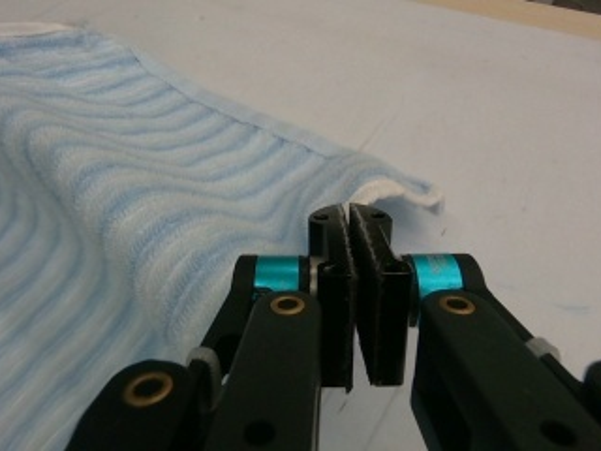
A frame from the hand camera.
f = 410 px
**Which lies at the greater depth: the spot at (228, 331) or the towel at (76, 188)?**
I'd go with the towel at (76, 188).

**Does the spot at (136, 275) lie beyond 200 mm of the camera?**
no

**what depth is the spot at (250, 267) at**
8.8 cm or so.

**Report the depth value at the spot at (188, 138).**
22.4 cm from the camera.

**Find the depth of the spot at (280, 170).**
It's 20.6 cm away.

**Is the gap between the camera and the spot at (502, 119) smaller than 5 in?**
no

